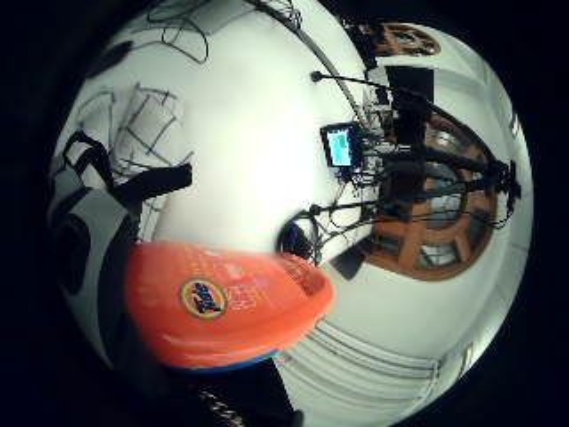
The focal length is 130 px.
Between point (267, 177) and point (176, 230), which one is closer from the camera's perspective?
point (176, 230)

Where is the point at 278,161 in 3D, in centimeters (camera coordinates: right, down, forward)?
(-2.2, -9.2, 26.9)

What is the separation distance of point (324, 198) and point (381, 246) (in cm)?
158.6

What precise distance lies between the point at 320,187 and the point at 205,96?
1.170ft

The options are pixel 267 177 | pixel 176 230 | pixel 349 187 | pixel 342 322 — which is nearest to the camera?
pixel 176 230

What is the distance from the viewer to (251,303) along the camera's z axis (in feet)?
0.314

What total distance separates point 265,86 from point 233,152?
0.157 m

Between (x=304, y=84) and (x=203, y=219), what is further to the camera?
(x=304, y=84)

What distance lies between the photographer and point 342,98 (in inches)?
16.78

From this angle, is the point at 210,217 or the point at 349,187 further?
the point at 349,187

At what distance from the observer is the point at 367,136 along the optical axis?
1.665 feet

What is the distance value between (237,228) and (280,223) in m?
0.102

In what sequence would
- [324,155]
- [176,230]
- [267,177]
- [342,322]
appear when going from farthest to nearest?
1. [342,322]
2. [324,155]
3. [267,177]
4. [176,230]

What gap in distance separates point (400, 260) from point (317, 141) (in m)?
1.765

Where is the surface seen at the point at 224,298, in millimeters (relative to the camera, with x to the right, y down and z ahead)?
(-52, 76, 90)

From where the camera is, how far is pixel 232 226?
8.73 inches

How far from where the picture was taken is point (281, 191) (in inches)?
11.39

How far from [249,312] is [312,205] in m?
0.316

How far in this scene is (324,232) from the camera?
1.577 ft

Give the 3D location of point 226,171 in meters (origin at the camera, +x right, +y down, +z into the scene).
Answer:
(-0.099, -0.054, 0.199)

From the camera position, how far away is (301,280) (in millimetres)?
157

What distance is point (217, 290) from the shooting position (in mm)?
93

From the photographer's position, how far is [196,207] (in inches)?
6.89
